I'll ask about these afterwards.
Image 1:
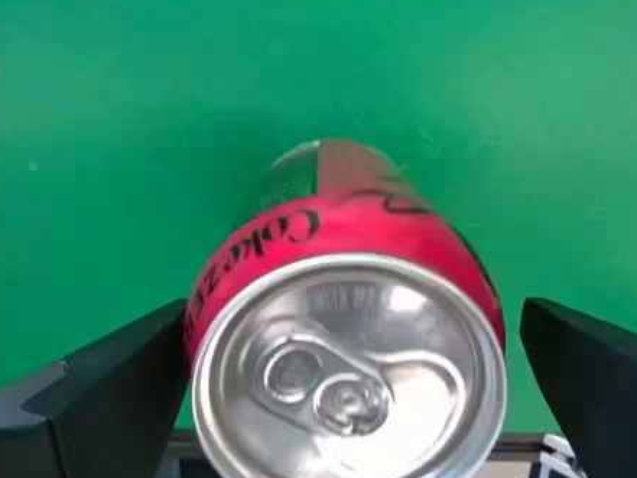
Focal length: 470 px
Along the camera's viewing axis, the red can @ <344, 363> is 81 millimetres out.
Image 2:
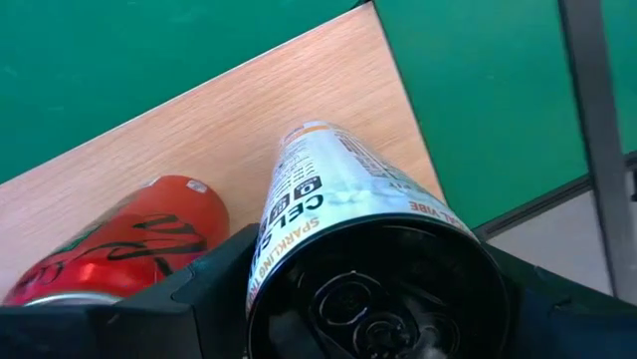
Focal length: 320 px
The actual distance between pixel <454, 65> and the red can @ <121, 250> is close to 263 millimetres.
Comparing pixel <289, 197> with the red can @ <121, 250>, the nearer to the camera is pixel <289, 197>.
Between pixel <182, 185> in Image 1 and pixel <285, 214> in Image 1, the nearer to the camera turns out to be pixel <285, 214> in Image 1.
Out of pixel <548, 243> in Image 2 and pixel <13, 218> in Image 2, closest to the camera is pixel <13, 218> in Image 2.
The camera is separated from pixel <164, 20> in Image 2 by 220 millimetres.
